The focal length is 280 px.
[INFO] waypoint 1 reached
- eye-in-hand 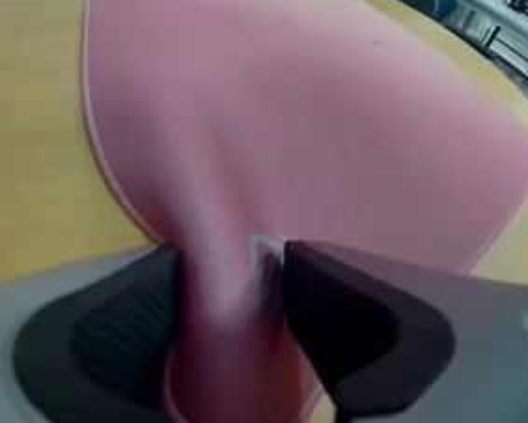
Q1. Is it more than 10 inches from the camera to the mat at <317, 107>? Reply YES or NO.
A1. NO

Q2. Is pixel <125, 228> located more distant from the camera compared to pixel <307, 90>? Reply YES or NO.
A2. NO

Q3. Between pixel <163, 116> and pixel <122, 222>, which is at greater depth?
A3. pixel <163, 116>

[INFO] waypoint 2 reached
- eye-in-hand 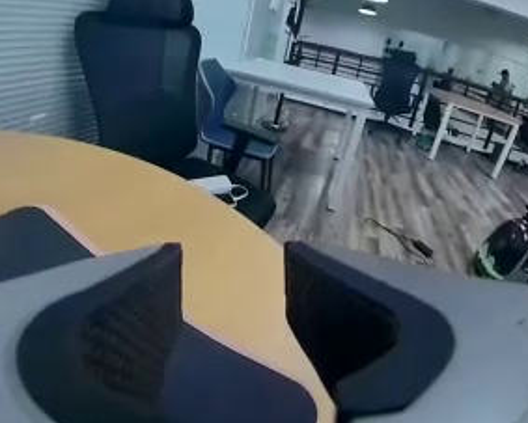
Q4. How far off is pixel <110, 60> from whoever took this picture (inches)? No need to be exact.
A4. about 28 inches

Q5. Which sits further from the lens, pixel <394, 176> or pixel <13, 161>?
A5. pixel <394, 176>

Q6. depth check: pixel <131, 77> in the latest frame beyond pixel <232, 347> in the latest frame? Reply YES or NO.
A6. YES

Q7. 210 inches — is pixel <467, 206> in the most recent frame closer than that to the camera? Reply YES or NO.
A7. YES

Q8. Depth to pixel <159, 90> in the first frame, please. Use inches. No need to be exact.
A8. about 6 inches

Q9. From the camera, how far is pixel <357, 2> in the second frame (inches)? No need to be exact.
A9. about 143 inches

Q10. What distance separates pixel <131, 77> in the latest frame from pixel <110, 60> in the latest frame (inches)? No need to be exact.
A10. about 4 inches

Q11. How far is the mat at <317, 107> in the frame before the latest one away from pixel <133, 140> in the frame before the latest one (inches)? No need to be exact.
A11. about 5 inches

